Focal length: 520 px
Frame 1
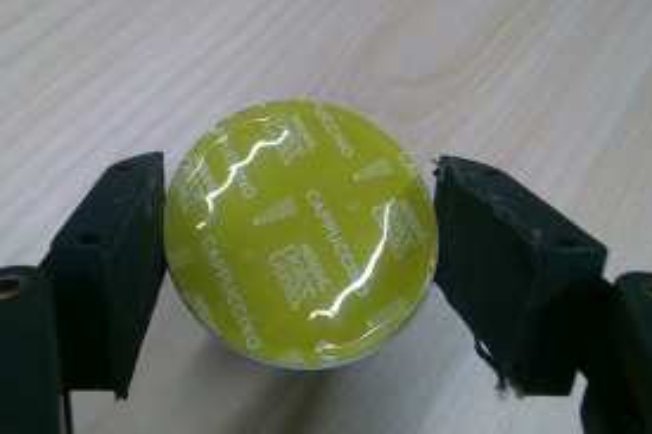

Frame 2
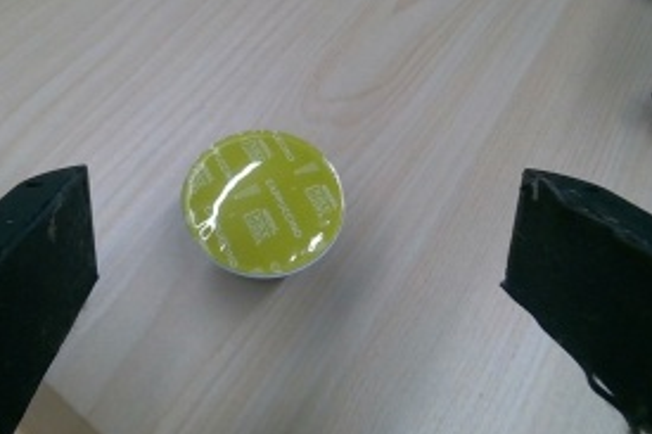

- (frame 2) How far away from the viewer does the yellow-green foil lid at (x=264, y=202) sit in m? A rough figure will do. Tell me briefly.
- 0.17 m from the camera.
